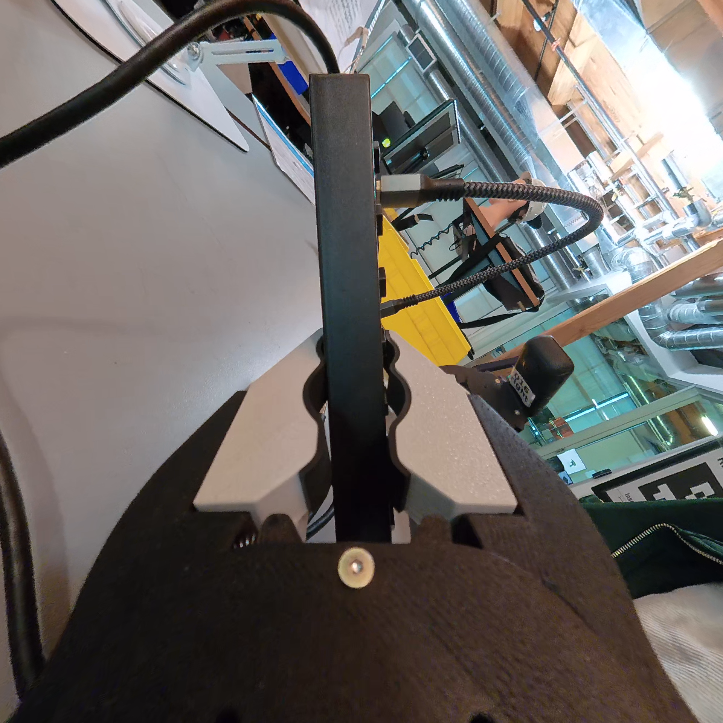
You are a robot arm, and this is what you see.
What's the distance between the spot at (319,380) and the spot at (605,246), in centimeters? ~546.6 cm
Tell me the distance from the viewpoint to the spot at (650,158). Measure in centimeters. ~339.2 cm
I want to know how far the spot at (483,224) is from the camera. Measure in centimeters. ~171.0 cm
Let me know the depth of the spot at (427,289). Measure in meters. ~0.500 m
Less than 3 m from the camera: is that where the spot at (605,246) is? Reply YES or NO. NO
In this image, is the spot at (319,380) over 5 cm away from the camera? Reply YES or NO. YES
